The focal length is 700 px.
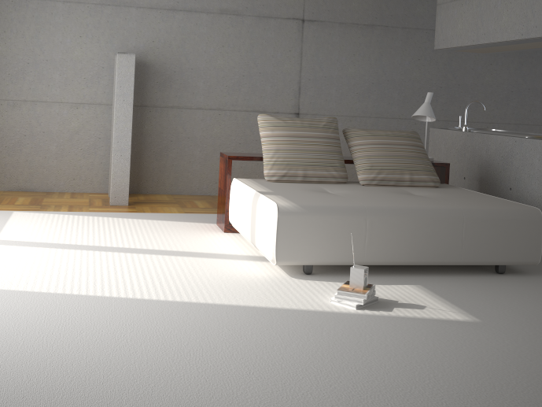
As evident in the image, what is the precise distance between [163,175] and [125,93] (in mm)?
1494

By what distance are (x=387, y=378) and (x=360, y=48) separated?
21.1 ft

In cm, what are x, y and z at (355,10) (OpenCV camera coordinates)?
(113, -253, 899)

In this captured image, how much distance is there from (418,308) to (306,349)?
3.68ft

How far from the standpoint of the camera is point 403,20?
9177mm

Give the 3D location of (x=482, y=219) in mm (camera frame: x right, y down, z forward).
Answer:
(1586, 109, 5363)

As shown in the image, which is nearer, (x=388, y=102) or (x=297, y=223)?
(x=297, y=223)

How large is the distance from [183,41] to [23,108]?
83.0 inches

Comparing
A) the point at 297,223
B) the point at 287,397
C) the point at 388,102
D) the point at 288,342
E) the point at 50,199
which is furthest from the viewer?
the point at 388,102

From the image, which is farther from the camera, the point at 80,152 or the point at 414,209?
the point at 80,152

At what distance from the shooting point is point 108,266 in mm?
5036

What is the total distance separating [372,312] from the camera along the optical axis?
14.3ft

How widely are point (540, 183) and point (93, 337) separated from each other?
4.53m

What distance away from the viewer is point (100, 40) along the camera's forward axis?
8233 mm

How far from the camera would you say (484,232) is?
5.38 meters

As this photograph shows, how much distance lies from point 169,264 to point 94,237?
1.10m

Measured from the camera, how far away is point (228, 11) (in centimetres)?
857

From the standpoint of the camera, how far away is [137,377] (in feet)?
10.4

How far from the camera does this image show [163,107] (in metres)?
8.56

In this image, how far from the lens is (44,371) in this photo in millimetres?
3159

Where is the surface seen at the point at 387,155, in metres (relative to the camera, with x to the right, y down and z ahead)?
(1.07, -0.45, 6.48)

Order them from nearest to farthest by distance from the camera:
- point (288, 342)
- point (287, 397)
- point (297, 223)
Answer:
1. point (287, 397)
2. point (288, 342)
3. point (297, 223)

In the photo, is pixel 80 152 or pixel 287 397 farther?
pixel 80 152
